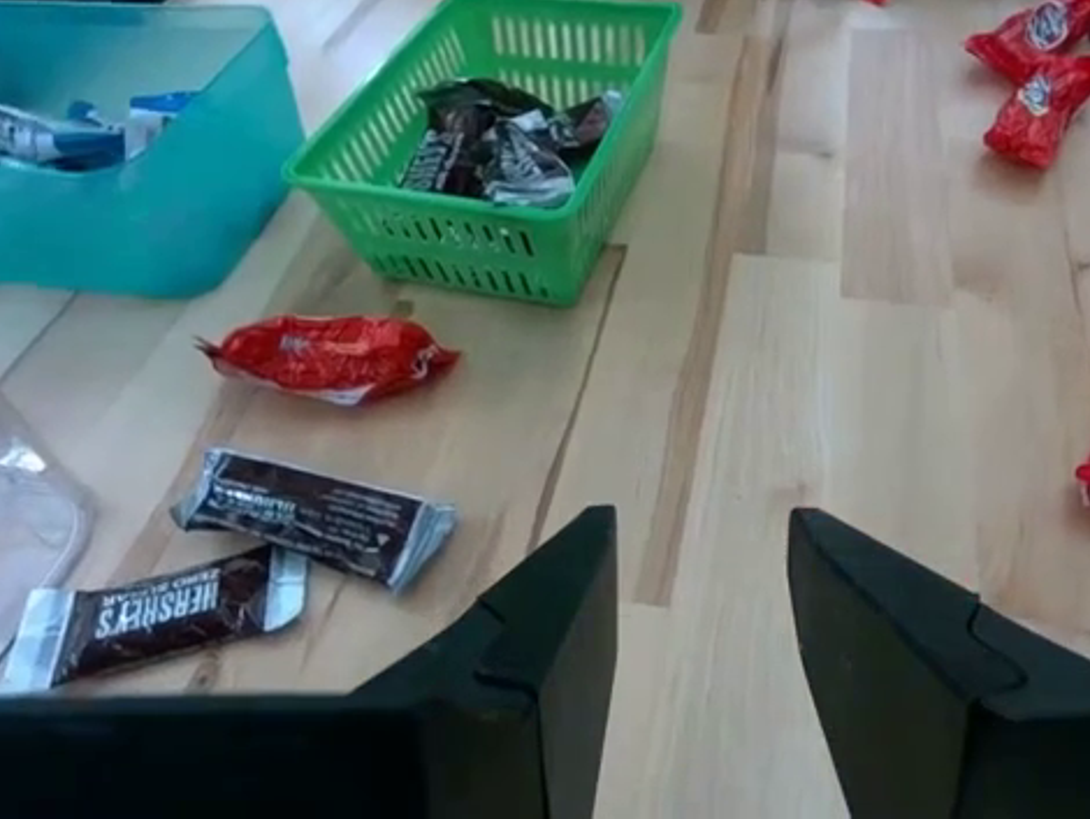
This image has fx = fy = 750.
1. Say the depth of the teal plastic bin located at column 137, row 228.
around 28.0 centimeters
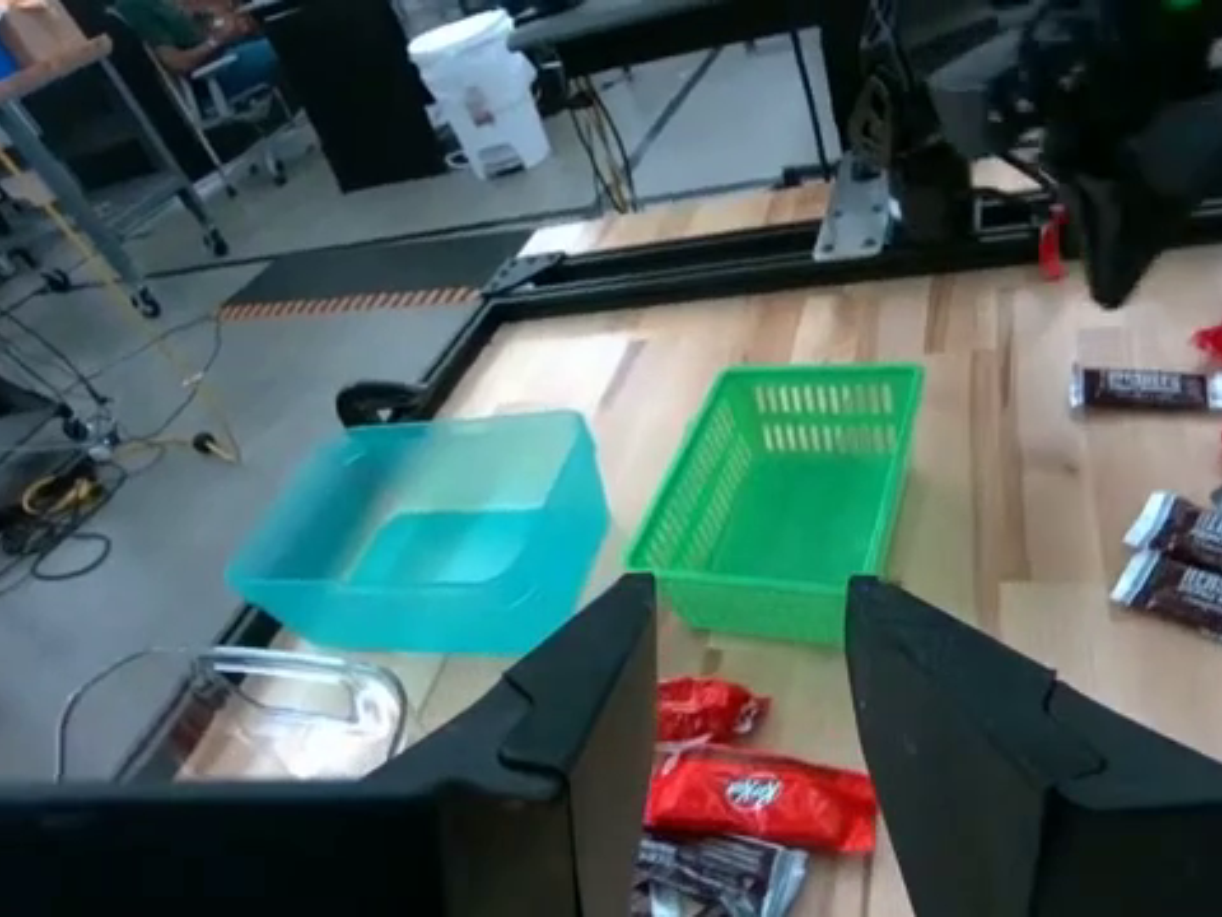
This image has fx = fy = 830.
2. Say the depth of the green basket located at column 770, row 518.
around 44.3 centimeters
